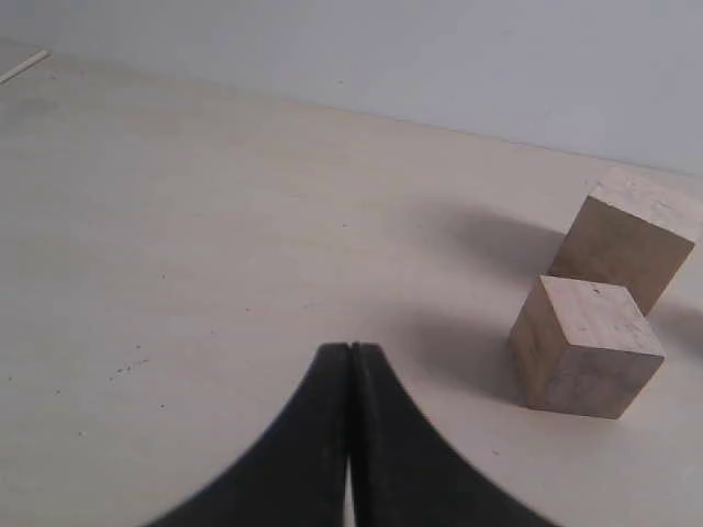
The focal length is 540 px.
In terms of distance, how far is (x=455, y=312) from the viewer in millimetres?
394

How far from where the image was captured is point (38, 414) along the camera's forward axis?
28.4 cm

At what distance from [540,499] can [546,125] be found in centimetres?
48.0

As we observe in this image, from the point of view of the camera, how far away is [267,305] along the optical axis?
1.228ft

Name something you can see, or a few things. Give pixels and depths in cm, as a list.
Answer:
- largest cube [626,237]: 38.5 cm
- thin pale stick [22,66]: 62.9 cm
- second-largest cube [584,346]: 29.4 cm

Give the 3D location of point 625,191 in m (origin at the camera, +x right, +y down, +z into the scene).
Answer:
(0.205, -0.035, 0.404)

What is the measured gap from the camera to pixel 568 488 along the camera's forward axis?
0.956ft

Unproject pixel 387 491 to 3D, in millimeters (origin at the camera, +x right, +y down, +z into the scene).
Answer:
(5, 30, 65)

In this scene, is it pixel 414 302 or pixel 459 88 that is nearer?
pixel 414 302

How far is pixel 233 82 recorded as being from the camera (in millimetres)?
667

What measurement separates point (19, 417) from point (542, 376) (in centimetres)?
28.5

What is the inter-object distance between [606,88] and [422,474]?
0.66m

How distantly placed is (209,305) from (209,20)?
1.328ft

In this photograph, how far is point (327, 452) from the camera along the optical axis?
0.07 metres

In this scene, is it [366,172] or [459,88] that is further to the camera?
[459,88]

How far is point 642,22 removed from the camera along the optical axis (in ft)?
1.90

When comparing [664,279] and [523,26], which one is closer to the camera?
[664,279]

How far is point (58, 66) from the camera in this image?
648mm
